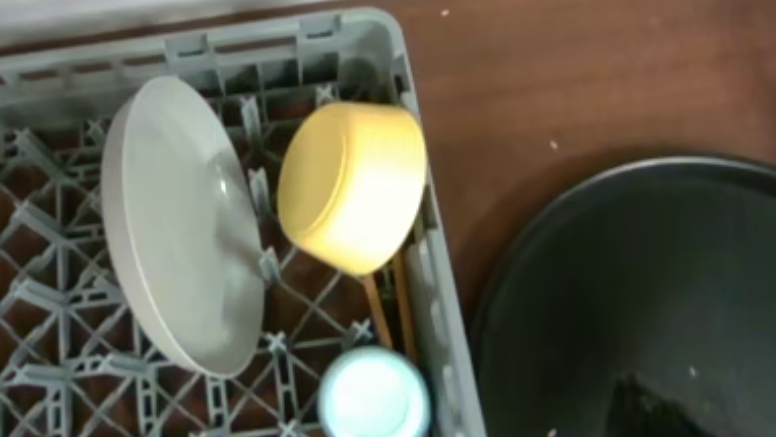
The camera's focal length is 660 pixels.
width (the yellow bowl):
9 centimetres.
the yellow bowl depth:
40 centimetres.
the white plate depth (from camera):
43 centimetres.
